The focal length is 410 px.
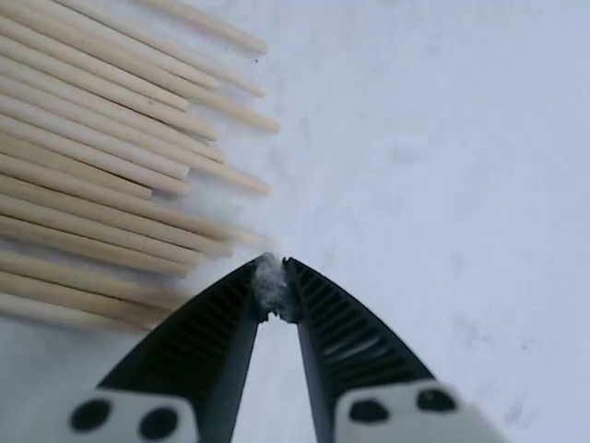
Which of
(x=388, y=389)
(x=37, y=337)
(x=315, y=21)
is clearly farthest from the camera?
(x=315, y=21)

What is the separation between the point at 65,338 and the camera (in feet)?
0.423

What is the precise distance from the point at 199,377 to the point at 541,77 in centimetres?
24.6

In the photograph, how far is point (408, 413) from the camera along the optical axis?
7.5 centimetres

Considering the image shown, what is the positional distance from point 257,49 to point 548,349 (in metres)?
0.201

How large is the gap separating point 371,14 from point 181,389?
7.04 inches

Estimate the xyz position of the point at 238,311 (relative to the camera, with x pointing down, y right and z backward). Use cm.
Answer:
(2.3, -1.7, -10.8)

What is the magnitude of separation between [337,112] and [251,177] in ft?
0.166

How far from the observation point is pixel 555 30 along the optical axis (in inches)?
9.75

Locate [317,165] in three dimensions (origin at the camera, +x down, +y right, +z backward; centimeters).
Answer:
(-2.3, 0.6, -17.2)

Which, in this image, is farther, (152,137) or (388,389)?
(152,137)

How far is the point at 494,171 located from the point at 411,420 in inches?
6.75

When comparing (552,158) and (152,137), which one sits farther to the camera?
(552,158)

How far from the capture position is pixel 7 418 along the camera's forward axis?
0.120 meters

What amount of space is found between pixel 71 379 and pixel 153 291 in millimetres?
35

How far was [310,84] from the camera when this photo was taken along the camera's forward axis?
0.176 m

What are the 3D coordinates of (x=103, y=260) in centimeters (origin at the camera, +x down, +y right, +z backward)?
(1.2, -6.4, -13.4)

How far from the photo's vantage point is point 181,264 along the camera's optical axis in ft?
0.472

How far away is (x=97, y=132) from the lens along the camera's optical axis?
0.450ft

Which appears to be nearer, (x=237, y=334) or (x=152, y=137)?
(x=237, y=334)

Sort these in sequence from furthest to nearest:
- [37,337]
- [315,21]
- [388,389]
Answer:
[315,21] → [37,337] → [388,389]

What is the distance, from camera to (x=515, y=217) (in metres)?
0.214

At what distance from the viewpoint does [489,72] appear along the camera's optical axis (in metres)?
0.220
